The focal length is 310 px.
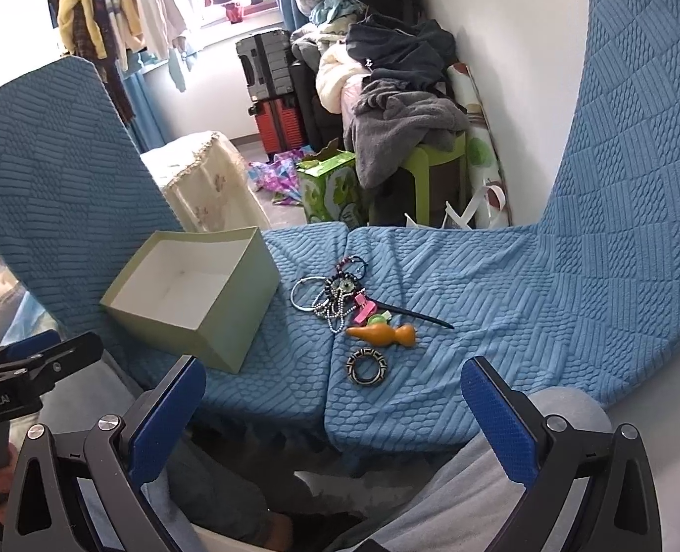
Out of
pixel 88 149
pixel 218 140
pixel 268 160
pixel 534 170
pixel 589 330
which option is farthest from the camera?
pixel 268 160

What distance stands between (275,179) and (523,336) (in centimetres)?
136.1

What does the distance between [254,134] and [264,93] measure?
2.819ft

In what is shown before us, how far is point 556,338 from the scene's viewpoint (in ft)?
1.124

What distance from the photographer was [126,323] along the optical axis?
0.377m

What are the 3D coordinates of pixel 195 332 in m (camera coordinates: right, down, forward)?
(-0.158, 0.062, 0.303)

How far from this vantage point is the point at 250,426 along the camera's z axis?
403 mm

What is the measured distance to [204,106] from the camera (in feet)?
6.541

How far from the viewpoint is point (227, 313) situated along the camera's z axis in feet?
1.152

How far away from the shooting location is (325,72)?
1.137 metres

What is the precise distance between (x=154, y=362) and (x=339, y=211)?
2.460 ft

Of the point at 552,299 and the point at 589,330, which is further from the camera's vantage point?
the point at 552,299

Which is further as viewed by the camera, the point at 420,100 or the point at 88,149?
the point at 420,100

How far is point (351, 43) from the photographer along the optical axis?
0.886 m

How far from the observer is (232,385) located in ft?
1.212

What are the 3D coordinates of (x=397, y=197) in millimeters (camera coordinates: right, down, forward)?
(193, -262, 985)

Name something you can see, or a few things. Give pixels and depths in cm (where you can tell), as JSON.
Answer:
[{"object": "empty pale green box", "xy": [195, 296], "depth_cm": 49.8}, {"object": "orange gourd pendant", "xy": [383, 334], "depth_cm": 37.0}, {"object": "silver bangle", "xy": [307, 294]}, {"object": "dark hair stick", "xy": [418, 316], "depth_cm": 39.6}, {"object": "blue textured cushion", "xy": [507, 296], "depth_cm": 40.5}, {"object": "black-and-white patterned ring", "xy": [367, 364]}]

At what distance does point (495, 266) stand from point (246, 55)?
1580 millimetres
